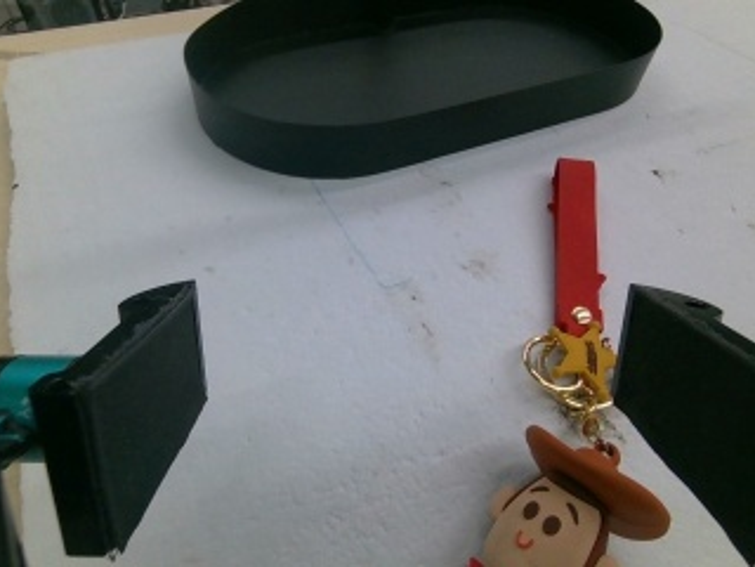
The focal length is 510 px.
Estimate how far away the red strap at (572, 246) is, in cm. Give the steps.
Physical span ≈ 1.8 cm
Edges: (554, 247), (594, 245)
Span in the image = √((594 − 554)² + (247 − 245)²) = 40 px
Distance from the camera = focal length × physical span / span in the image = 510 × 1.8 / 40 = 22.9 cm
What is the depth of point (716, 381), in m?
0.075
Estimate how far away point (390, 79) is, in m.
0.319
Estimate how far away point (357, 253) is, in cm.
22.4
